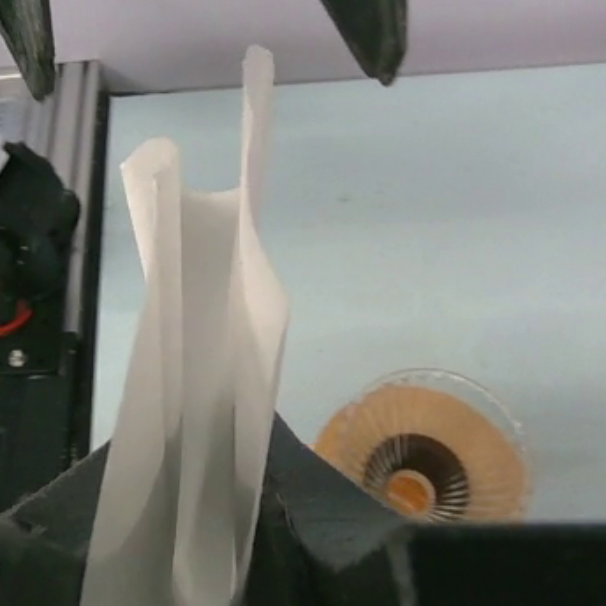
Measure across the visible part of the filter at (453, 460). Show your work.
True size ~ 10.7 cm
Edges: (365, 394), (523, 513)
Size in pixels = sqrt((523 - 365)**2 + (513 - 394)**2) = 198 px
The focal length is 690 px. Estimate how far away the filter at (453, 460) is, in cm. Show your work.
Depth = focal length * true size / size in pixels = 690 * 10.7 / 198 = 37.3 cm
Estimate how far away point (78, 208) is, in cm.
63.8
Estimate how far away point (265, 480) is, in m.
0.09
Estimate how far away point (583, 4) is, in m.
0.76
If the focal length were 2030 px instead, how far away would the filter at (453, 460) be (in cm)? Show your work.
Depth = focal length * true size / size in pixels = 2030 * 10.7 / 198 = 109.7 cm
